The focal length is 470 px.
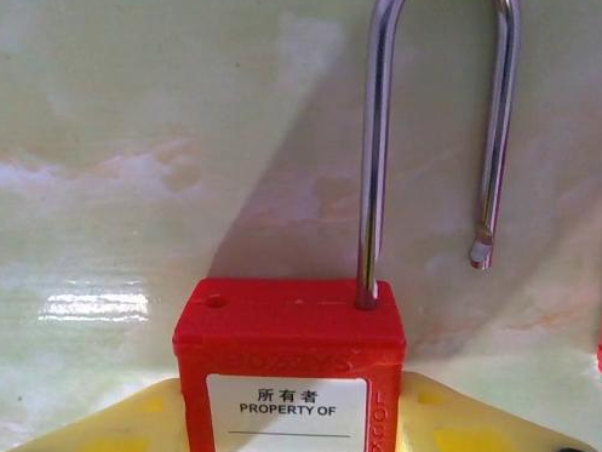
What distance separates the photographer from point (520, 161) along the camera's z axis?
9.0cm

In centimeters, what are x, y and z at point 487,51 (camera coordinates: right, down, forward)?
(3.3, -3.1, 8.3)

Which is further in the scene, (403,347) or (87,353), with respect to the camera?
(87,353)

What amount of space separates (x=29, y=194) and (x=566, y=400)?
125mm

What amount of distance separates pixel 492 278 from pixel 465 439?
0.122 feet

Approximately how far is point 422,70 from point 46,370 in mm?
100

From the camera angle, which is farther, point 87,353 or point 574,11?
point 87,353

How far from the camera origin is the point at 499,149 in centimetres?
8.8

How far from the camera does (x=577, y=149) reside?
0.296 ft

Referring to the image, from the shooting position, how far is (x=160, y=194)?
0.089 metres

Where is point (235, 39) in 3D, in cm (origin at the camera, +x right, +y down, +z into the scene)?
(-1.1, -3.2, 8.0)

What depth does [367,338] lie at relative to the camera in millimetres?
78

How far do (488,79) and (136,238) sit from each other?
7.2cm

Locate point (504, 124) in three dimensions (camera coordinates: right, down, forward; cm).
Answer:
(3.7, -1.9, 8.7)

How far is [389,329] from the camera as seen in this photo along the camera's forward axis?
0.080m

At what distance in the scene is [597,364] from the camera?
0.356 feet

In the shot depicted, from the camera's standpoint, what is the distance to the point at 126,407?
7.9 centimetres

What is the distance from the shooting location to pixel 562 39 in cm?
8.3

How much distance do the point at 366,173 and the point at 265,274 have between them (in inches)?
1.15
